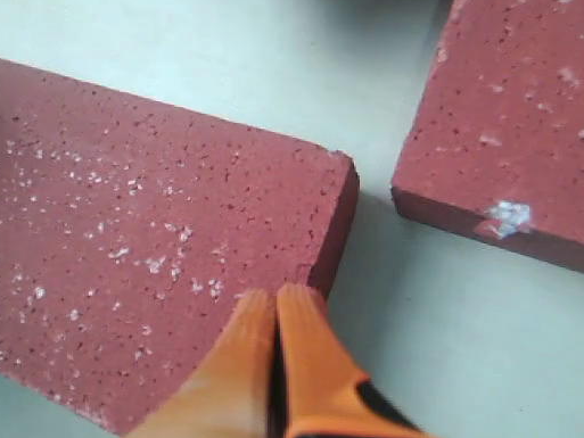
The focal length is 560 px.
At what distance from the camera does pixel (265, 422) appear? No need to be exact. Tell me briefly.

Seen from the camera, pixel (265, 422) lies at a depth of 7 cm.

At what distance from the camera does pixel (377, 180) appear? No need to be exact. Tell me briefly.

Seen from the camera, pixel (377, 180) lies at a depth of 24 cm.

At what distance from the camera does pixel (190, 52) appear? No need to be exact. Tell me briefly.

Seen from the camera, pixel (190, 52) lies at a depth of 28 cm.

